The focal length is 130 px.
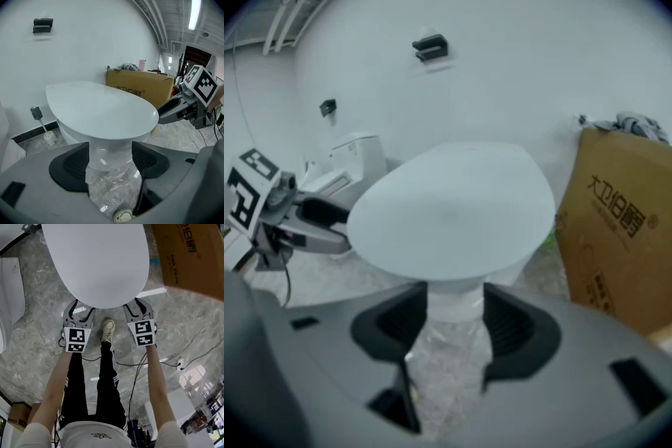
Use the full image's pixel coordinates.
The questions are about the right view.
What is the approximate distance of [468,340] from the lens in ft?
1.28

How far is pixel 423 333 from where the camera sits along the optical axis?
1.372 ft

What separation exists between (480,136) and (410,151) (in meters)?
0.50

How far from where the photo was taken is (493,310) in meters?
0.08

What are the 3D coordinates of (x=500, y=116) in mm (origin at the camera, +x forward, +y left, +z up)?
(551, -276, 575)

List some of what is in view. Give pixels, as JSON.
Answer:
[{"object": "lid", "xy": [453, 213]}]

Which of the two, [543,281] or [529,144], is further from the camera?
[529,144]

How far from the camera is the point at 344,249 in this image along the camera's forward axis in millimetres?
144

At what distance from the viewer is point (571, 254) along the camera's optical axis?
1.650ft

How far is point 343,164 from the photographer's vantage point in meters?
0.72

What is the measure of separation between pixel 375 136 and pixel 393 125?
195 millimetres

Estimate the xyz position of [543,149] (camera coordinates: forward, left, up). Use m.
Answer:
(0.566, -0.532, 0.416)

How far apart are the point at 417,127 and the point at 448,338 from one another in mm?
1132

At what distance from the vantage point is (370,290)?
1.865ft

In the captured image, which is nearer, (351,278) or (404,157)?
(351,278)

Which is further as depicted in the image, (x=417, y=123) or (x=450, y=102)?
(x=417, y=123)

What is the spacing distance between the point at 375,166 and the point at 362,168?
9.4 cm

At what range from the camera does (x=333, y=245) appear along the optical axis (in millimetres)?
132
